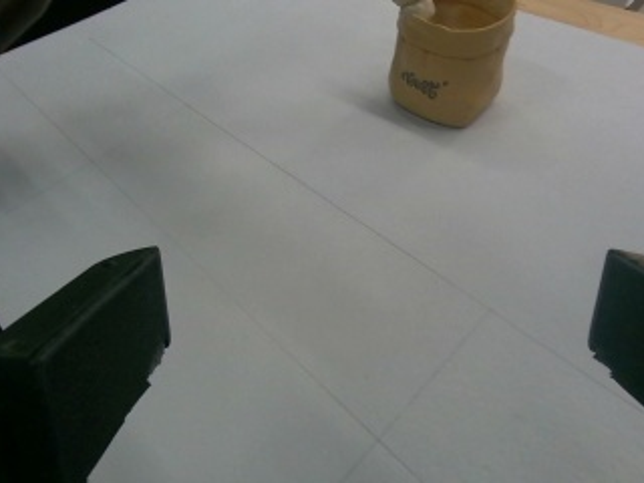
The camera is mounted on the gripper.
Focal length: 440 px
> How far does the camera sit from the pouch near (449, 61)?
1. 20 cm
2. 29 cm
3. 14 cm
2.
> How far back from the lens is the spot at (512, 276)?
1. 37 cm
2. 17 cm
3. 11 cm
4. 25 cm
4.
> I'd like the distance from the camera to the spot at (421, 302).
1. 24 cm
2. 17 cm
1.
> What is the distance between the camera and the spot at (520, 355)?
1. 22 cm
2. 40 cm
1.
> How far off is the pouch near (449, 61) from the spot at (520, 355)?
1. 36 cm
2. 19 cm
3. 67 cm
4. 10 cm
2.
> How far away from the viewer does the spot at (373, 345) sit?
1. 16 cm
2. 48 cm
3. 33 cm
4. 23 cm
4.
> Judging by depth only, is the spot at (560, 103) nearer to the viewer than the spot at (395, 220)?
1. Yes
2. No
2.
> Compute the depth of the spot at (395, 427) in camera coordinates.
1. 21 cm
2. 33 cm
1.
